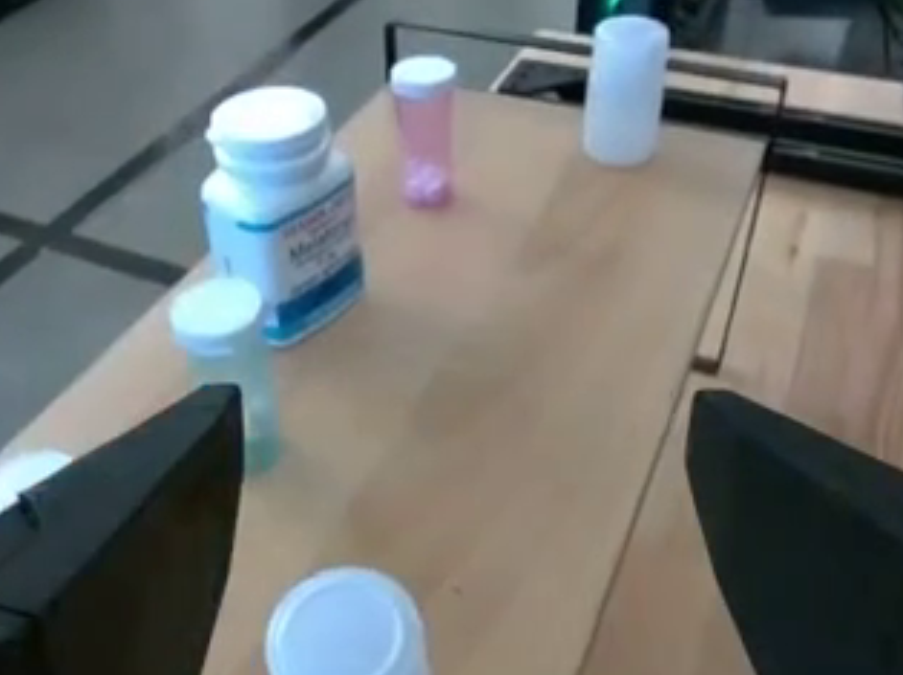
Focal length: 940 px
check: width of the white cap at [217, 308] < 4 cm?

Yep.

